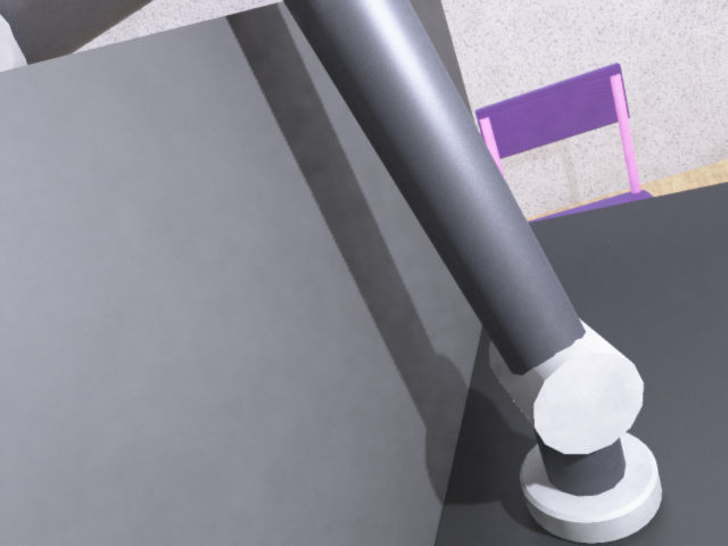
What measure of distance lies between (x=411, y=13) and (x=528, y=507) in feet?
1.651

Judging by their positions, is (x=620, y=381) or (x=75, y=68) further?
(x=620, y=381)

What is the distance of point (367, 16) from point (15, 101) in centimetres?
23.5

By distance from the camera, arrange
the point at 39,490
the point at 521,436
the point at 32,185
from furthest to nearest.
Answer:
1. the point at 521,436
2. the point at 32,185
3. the point at 39,490

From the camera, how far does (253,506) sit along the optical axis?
15.70 inches

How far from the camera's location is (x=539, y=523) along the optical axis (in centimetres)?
63.7

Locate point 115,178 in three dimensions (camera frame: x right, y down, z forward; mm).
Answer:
(-135, -52, 340)

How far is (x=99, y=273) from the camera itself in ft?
1.045

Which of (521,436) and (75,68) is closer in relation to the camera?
(75,68)

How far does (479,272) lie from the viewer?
51.3cm

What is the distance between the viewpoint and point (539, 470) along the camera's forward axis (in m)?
0.661

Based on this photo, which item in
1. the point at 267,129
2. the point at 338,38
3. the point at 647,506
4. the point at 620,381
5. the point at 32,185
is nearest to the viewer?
the point at 32,185

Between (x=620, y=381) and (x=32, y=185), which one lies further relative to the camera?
(x=620, y=381)

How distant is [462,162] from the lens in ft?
1.558

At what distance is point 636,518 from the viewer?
23.17 inches

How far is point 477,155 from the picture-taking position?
482mm

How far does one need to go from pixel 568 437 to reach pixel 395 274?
0.837 ft

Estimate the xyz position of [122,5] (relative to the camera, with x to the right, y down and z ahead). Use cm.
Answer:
(-16.9, -18.8, 43.9)

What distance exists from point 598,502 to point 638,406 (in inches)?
4.35

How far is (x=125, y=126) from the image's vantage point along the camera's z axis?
1.164 ft

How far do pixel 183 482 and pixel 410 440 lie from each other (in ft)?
1.156

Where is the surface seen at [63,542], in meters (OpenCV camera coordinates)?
(-0.131, 0.117, 0.273)

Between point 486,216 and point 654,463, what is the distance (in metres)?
0.329
